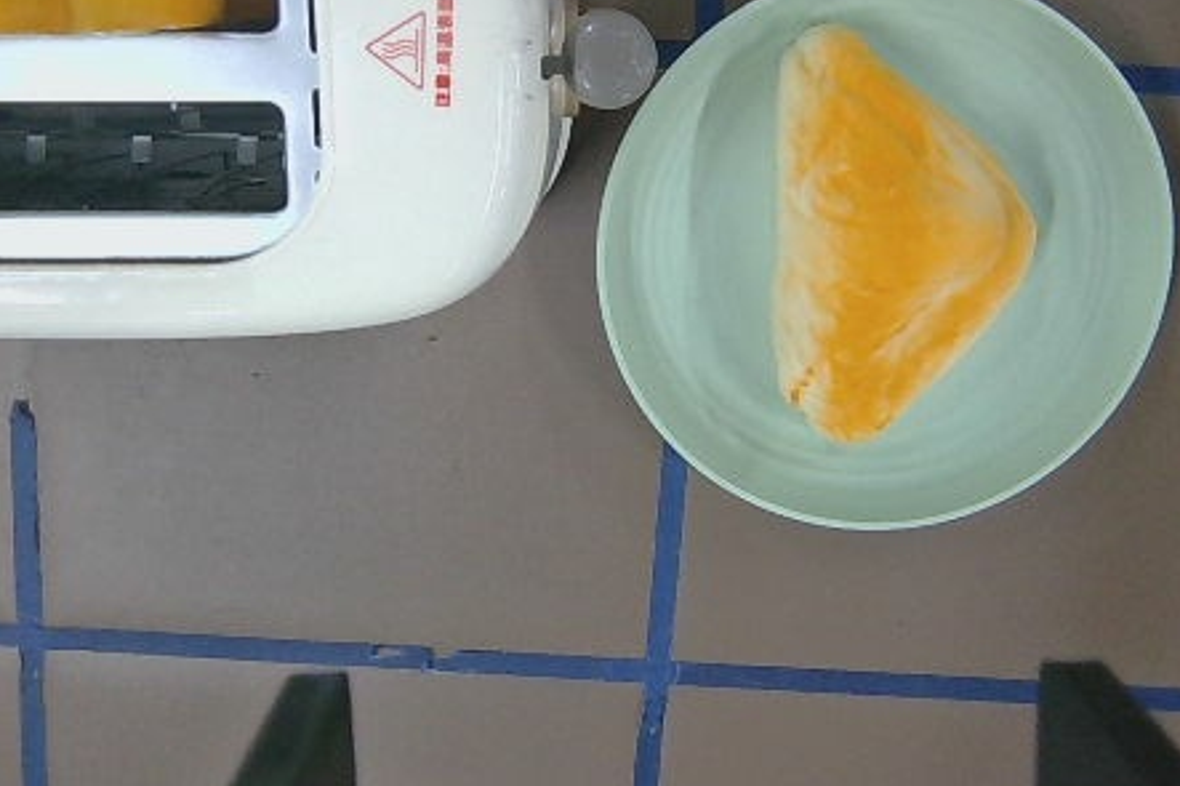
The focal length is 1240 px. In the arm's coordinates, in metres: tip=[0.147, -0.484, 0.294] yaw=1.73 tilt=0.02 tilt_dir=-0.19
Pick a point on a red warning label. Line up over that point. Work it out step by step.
Red warning label: at (398, 43)
Spot straight below the gripper: (637, 319)
Gap right in the picture ≈ -0.055 m
Gap up in the picture ≈ 0.091 m
Picture right, in the arm's axes = (cos(yaw), sin(yaw)) = (cos(1.73), sin(1.73)) = (-0.159, 0.987)
Picture up, in the arm's axes = (-sin(yaw), cos(yaw)) = (-0.987, -0.159)
Move = gap right * picture right + gap up * picture up = -0.055 * (-0.159, 0.987) + 0.091 * (-0.987, -0.159) = (-0.081, -0.069) m
Goal = tip + move = (0.147, -0.484) + (-0.081, -0.069) = (0.066, -0.553) m
Length of the move = sqrt((-0.081)^2 + (-0.069)^2) = 0.106 m
Already lined up (within 0.02 m)? 0.106 >= 0.02, so no
